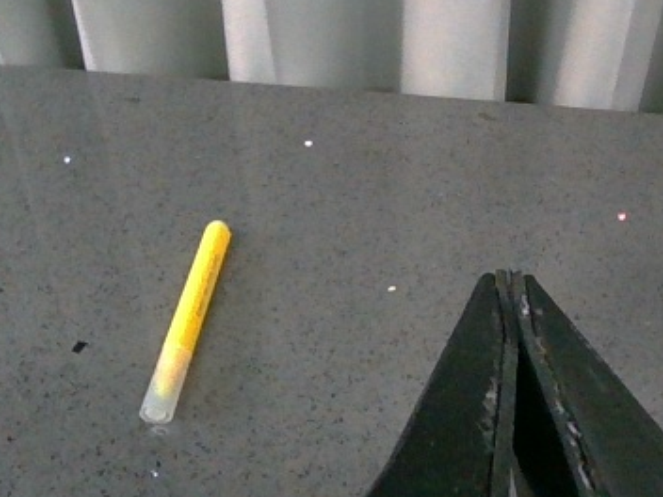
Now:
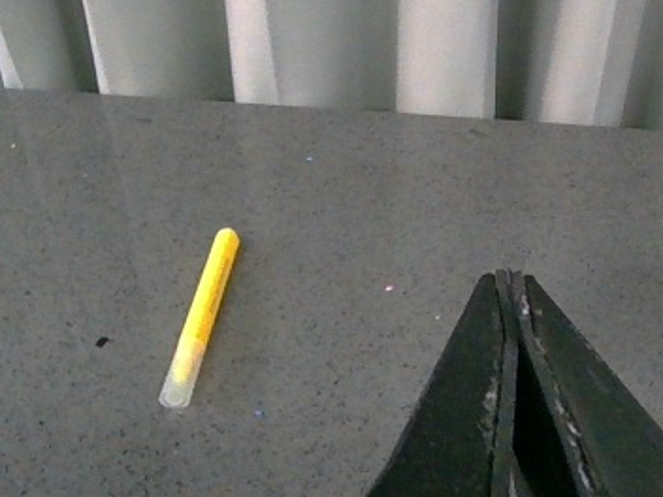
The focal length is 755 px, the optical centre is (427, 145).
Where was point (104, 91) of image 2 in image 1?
[90, 67]
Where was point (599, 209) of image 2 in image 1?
[618, 203]
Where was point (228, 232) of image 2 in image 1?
[219, 225]
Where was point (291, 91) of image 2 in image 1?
[288, 70]
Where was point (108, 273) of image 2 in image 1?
[88, 269]
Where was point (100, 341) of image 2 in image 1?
[78, 346]
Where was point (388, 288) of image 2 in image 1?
[391, 289]
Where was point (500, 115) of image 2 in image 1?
[511, 98]
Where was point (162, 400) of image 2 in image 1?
[143, 414]
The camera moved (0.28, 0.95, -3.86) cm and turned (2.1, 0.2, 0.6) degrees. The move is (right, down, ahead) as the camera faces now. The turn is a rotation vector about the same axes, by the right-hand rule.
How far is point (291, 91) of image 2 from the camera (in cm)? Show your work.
Same point in image 1: (288, 70)
Lens distortion: small
With the camera's turn undone = (288, 70) rotated by (-2.1, -0.2, -0.6) degrees = (285, 99)
Shift in y = 99 - 91 = 8 px, too small to triangulate
Depth ~ 65.7 cm
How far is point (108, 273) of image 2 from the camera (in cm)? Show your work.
Same point in image 1: (88, 269)
Lens distortion: small
With the camera's turn undone = (88, 269) rotated by (-2.1, -0.2, -0.6) degrees = (84, 301)
Shift in y = 301 - 273 = 28 px
Pixels from centre = 301 - 145 = 156 px
Depth = (focal length * move down - pixels from centre * move ahead) / shift = (755 * 0.95 - 156 * (-3.86)) / 28 = (717.25 - (-602.16)) / 28 = 1319.41 / 28 = 47.1 cm
